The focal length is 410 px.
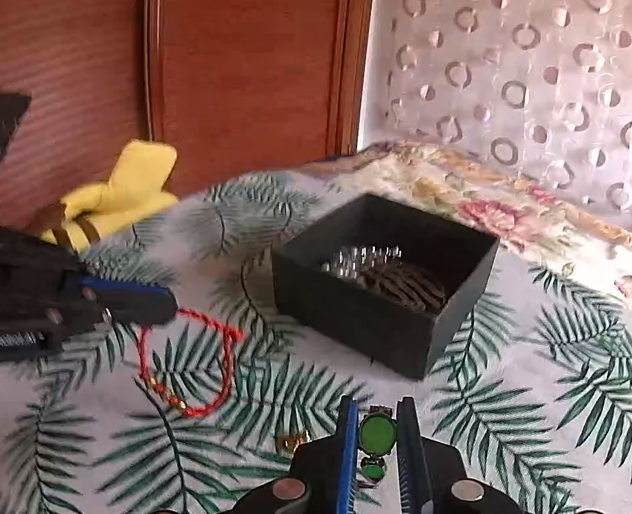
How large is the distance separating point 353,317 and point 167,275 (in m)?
0.190

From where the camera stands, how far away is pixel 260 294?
33.2cm

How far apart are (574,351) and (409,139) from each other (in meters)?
2.174

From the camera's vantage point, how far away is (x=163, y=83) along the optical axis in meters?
0.881

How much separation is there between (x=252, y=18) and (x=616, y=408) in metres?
1.165

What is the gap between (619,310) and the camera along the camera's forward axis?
0.308 m

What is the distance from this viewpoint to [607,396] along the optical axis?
225mm

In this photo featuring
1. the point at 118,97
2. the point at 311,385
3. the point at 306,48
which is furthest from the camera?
the point at 306,48

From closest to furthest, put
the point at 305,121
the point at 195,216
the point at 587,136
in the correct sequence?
the point at 195,216 < the point at 305,121 < the point at 587,136

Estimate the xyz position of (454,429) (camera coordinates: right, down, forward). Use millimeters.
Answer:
(81, 102, 216)

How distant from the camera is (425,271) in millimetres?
325

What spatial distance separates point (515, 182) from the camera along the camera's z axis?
1307mm

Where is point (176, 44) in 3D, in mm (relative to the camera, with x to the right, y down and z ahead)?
(-352, -519, 857)

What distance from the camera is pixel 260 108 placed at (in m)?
1.161

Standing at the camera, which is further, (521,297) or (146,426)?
(521,297)

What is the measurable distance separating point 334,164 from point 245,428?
1.146m

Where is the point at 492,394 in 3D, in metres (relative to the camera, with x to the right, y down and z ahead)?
(0.114, 0.088, 0.237)

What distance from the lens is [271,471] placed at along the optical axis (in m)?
0.199

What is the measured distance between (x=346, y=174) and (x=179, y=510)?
1.088 metres

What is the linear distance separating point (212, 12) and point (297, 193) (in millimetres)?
717

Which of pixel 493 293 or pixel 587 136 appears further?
pixel 587 136

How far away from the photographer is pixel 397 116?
226.7 centimetres

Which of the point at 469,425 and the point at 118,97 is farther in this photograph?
the point at 118,97
